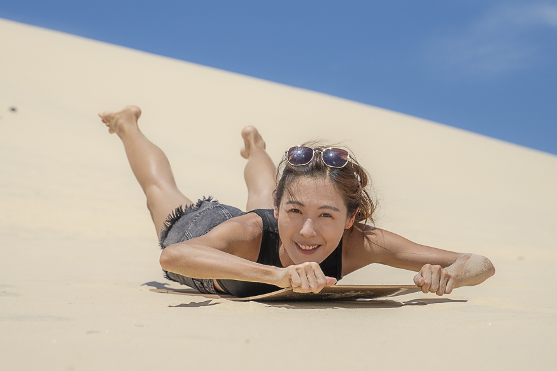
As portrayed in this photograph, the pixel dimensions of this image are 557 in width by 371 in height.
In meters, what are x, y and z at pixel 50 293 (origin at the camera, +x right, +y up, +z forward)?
(-1.09, -0.51, 2.64)

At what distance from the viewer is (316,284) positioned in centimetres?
213

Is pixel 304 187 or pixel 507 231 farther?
pixel 507 231

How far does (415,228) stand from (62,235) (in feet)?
13.5

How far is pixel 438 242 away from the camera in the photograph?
6.11m

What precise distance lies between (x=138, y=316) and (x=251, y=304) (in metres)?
0.52

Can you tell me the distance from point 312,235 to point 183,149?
29.9ft

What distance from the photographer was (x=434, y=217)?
7900 millimetres

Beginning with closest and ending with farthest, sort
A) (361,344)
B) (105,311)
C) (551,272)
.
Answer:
(361,344) → (105,311) → (551,272)

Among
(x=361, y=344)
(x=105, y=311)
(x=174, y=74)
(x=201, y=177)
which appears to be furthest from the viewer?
(x=174, y=74)

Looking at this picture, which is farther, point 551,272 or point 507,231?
point 507,231

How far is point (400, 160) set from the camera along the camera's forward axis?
12691 mm

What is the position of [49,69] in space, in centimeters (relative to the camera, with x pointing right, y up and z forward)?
(-595, 301, 1417)

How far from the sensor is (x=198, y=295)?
280cm

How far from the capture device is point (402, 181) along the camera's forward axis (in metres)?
10.7

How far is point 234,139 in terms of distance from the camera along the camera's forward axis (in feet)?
41.8

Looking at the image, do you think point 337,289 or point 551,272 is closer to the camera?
point 337,289

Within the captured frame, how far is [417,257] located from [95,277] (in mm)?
1934

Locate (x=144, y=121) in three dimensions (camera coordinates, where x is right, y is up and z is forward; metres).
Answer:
(-3.13, 1.50, 12.80)

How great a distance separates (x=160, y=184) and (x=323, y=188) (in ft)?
5.70

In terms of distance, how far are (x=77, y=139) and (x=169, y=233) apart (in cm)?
746

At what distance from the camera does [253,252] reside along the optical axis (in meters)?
2.69

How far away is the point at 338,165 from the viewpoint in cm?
250
